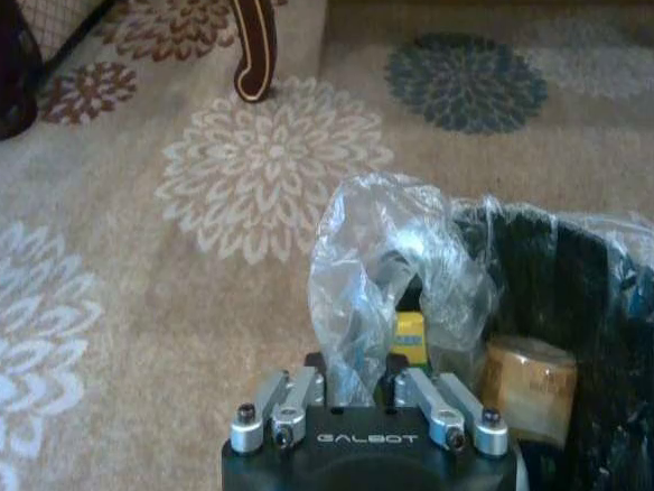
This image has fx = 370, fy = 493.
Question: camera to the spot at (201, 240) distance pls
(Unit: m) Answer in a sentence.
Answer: Relative to the camera, the spot at (201, 240) sits at a depth of 0.575 m.

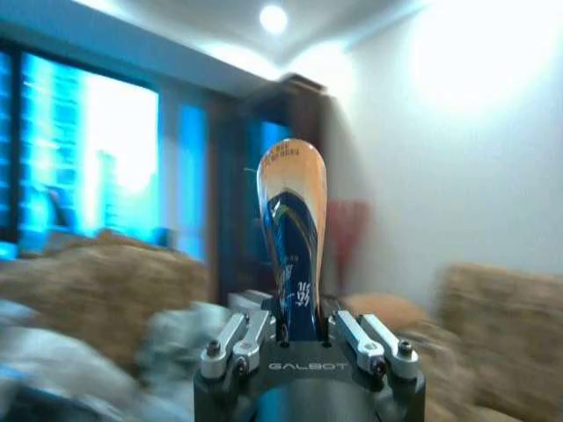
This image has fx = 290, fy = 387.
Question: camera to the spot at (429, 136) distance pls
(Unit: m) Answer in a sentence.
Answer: Relative to the camera, the spot at (429, 136) sits at a depth of 1.983 m.

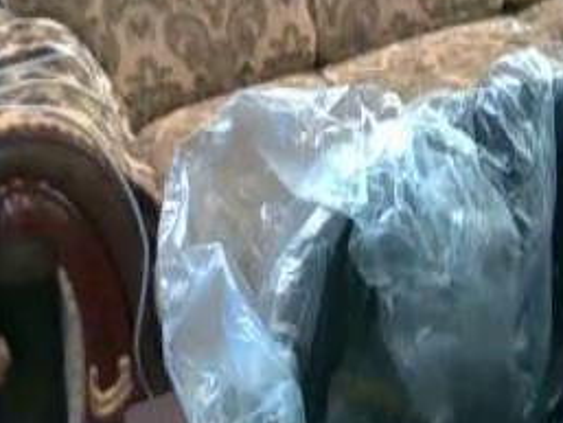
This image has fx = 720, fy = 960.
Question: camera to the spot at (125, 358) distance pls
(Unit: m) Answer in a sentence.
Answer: Relative to the camera, the spot at (125, 358) sits at a depth of 1.277 m.

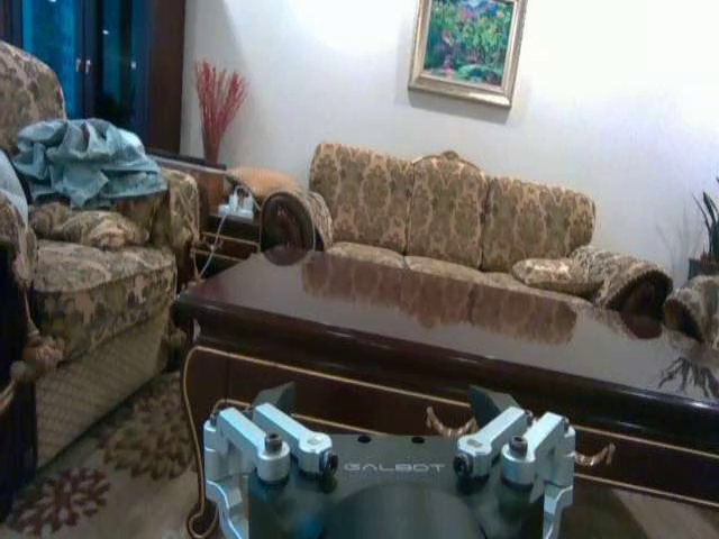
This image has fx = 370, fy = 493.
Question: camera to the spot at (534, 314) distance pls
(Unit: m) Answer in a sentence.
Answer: Relative to the camera, the spot at (534, 314) sits at a depth of 1.287 m.

